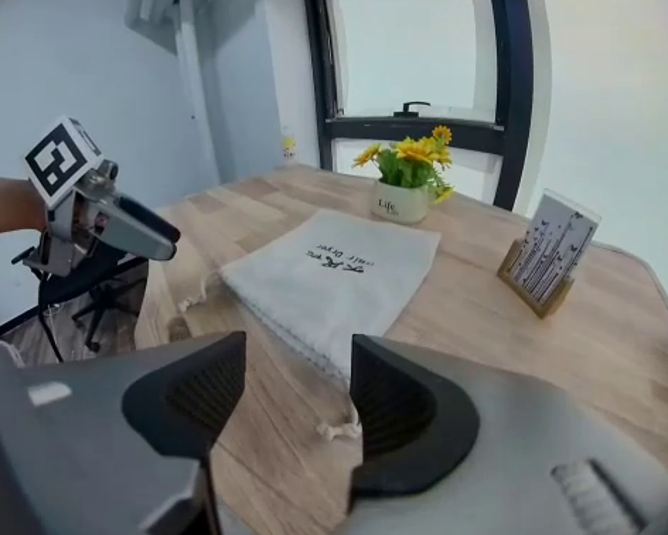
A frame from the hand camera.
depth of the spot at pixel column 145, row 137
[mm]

About 1031 millimetres

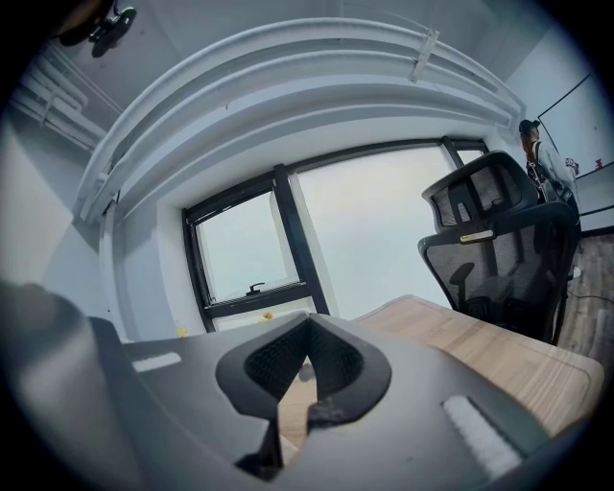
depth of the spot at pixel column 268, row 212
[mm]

About 1039 millimetres

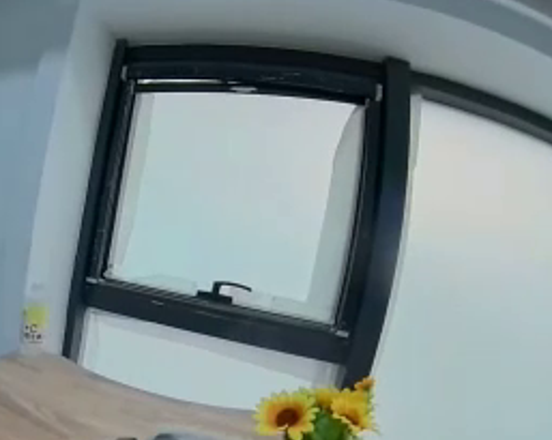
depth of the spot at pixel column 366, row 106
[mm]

About 1089 millimetres

